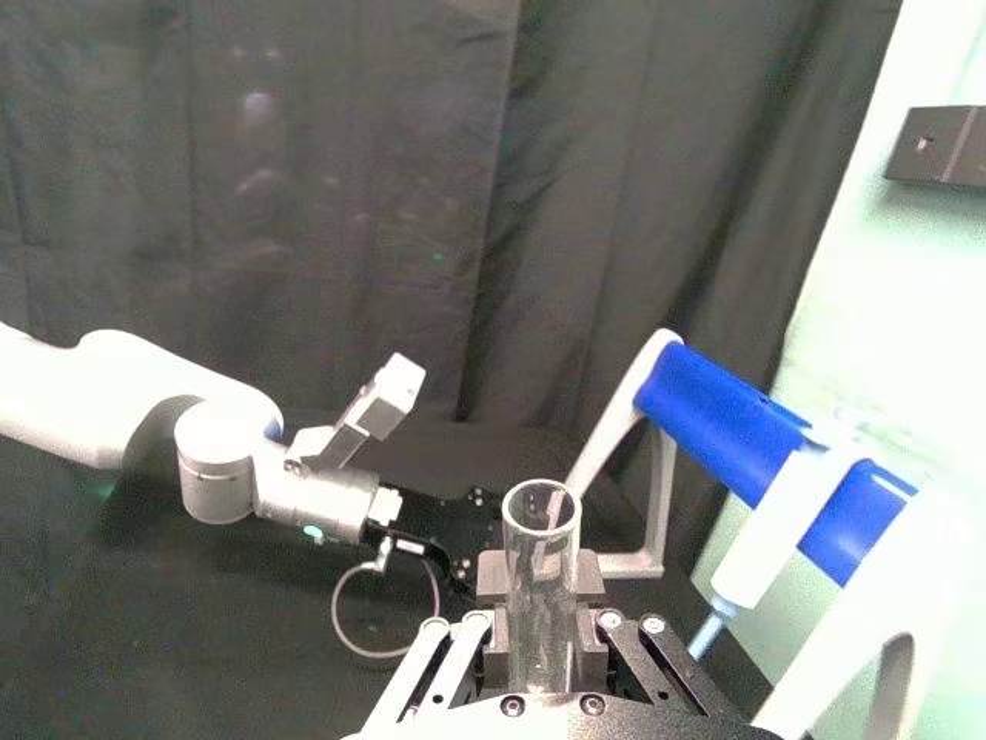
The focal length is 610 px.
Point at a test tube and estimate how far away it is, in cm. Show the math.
Pixel: (543, 515)
Opposite edges: (509, 586), (575, 586)
Apparent size = 575 - 509 = 66 px
Real size ~ 1.8 cm
Depth = focal length * real size / apparent size = 610 * 1.8 / 66 = 16.6 cm
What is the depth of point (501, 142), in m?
0.80
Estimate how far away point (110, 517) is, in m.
0.57
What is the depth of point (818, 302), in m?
0.91
